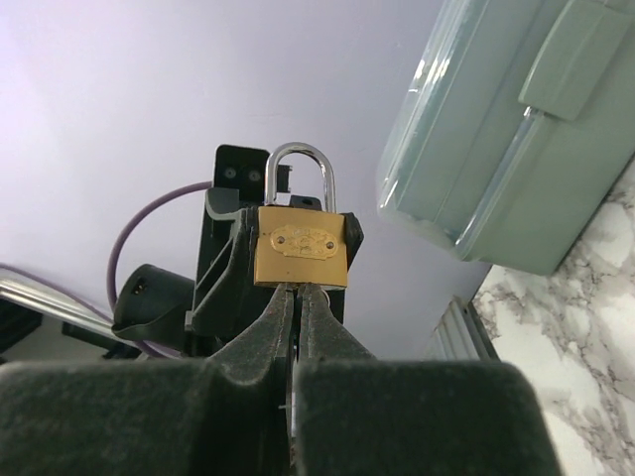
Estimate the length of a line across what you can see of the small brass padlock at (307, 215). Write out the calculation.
Actual size: about 3.4 cm
Edges: (259, 214), (343, 216)
Apparent size = sqrt((343 - 259)^2 + (216 - 214)^2) = 84 px
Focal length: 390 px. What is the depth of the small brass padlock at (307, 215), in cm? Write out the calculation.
Depth = focal length * actual size / apparent size = 390 * 3.4 / 84 = 15.8 cm
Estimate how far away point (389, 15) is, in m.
0.54
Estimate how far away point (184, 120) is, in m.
0.63
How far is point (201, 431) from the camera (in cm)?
3.4
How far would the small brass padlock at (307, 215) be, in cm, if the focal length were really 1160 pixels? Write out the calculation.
Depth = focal length * actual size / apparent size = 1160 * 3.4 / 84 = 47.0 cm
